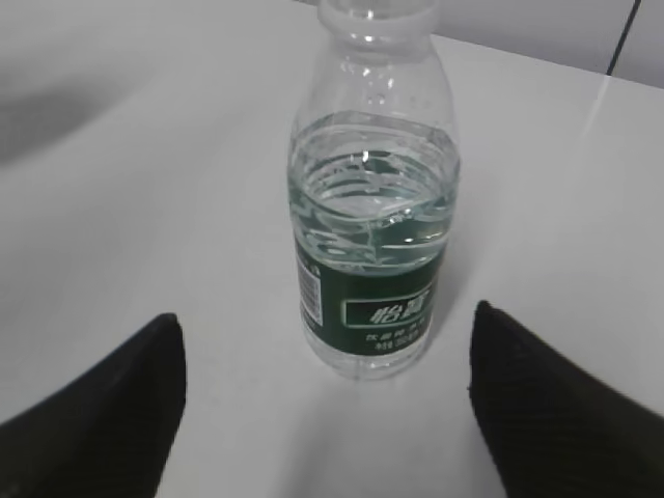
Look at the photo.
how far is the bottle at (375,161) off the gripper line vertically in the hand cam
1.1 inches up

How much do the fingers need to go left or right to get in line with the bottle at (375,161)?
0.6 inches right

Is the bottle at (375,161) beyond where the jaws end up after a 5 inches advance along their pointing direction?
no

